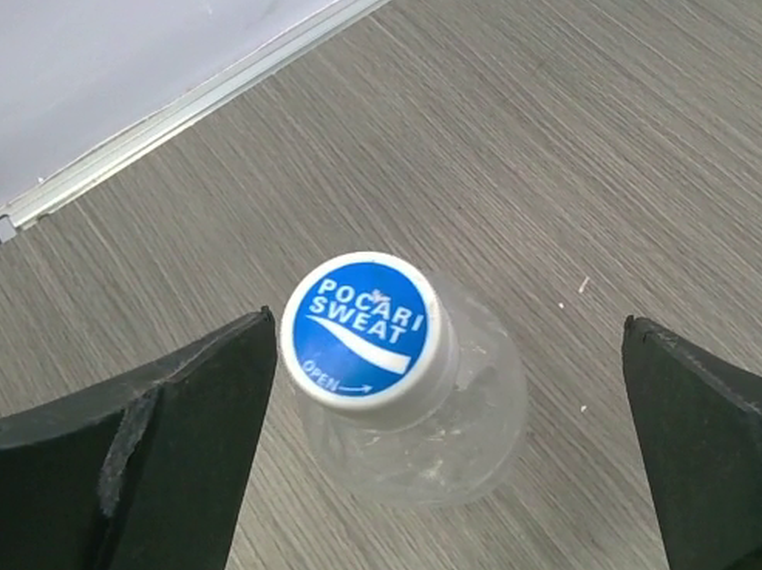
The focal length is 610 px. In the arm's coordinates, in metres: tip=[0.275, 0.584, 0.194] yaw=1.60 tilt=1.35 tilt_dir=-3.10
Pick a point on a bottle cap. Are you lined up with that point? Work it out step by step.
Bottle cap: pixel (365, 329)
Where the gripper would land if lowered straight down: (468, 452)
Error right in the picture ≈ -0.010 m
Error up in the picture ≈ -0.017 m (as if seen from straight overhead; perspective puts the point's pixel above the landing spot)
Picture right, in the arm's axes = (cos(yaw), sin(yaw)) = (cos(1.60), sin(1.60)) = (-0.029, 1.000)
Picture up, in the arm's axes = (-sin(yaw), cos(yaw)) = (-1.000, -0.029)
Move = error right * picture right + error up * picture up = -0.010 * (-0.029, 1.000) + (-0.017) * (-1.000, -0.029) = (0.017, -0.010) m
New position = tip + move = (0.275, 0.584) + (0.017, -0.010) = (0.292, 0.574) m
Distance to move = sqrt(0.017^2 + (-0.010)^2) = 0.01972 m
Lined up (within 0.02 m)? 0.01972 < 0.02, so yes
